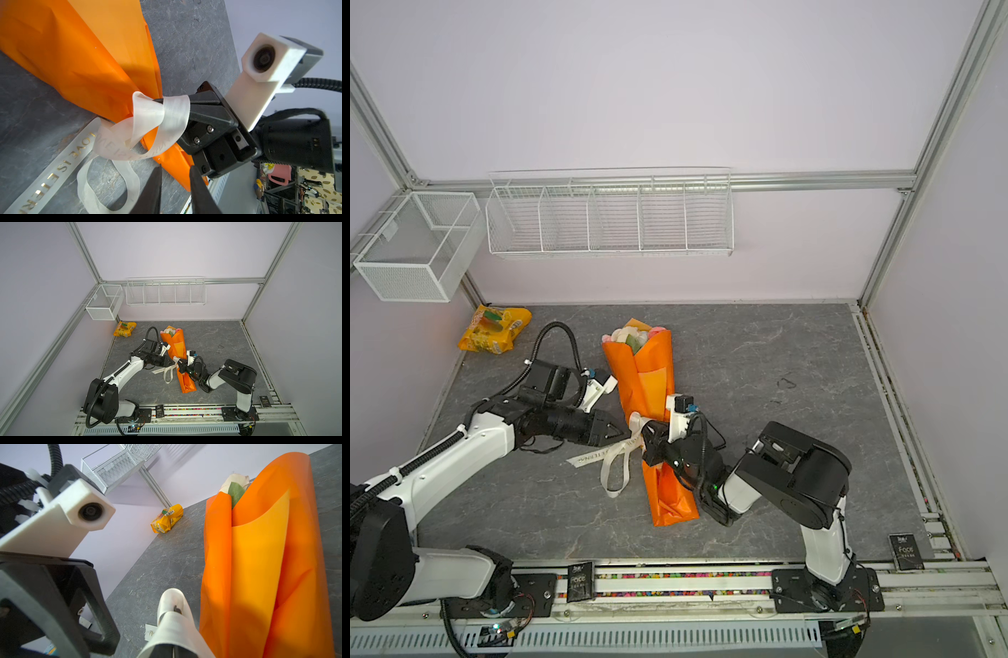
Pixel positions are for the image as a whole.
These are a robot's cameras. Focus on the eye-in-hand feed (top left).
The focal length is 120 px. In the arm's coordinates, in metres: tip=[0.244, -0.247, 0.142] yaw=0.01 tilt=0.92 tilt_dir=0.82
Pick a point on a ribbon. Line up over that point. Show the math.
Ribbon: at (148, 115)
Going straight down, the gripper lands at: (116, 150)
Offset right in the picture ≈ -0.017 m (measured parallel to the ground, though from here the point appears right of the landing spot)
Offset up in the picture ≈ 0.044 m
Picture right, in the arm's axes = (cos(yaw), sin(yaw)) = (cos(0.01), sin(0.01)) = (1.000, 0.010)
Picture up, in the arm's axes = (-sin(yaw), cos(yaw)) = (-0.010, 1.000)
Move = offset right · picture right + offset up · picture up = -0.017 · (1.000, 0.010) + 0.044 · (-0.010, 1.000) = (-0.017, 0.044) m
New position = tip + move = (0.244, -0.247) + (-0.017, 0.044) = (0.227, -0.203) m
Length of the move = √((-0.017)² + 0.044²) = 0.047 m
Lined up to begin with (within 0.02 m)? 0.047 ≥ 0.02, so no
